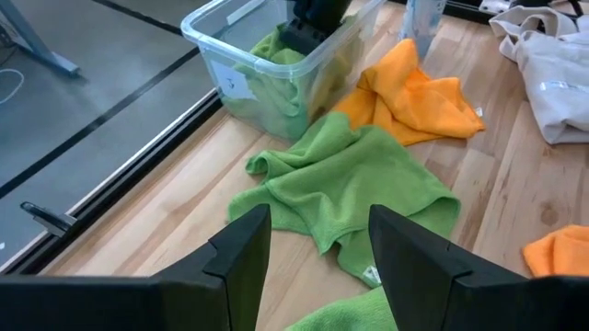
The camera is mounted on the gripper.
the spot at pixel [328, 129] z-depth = 37 centimeters
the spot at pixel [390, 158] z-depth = 40 centimeters
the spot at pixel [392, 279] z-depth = 9 centimeters
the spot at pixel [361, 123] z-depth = 44 centimeters
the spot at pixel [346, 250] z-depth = 33 centimeters
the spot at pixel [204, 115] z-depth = 47 centimeters
